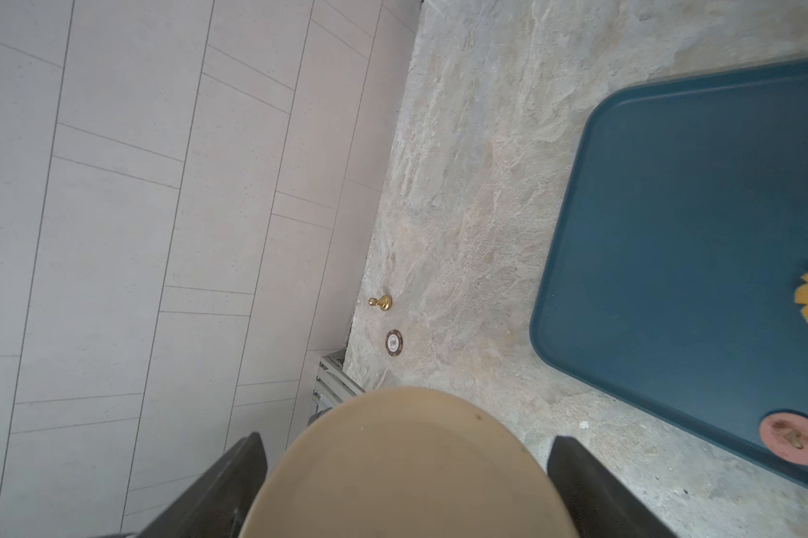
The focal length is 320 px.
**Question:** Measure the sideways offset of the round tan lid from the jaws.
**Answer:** right 0.2 cm

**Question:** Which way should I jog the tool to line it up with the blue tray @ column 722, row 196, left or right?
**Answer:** right

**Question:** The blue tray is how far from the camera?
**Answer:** 26.4 cm

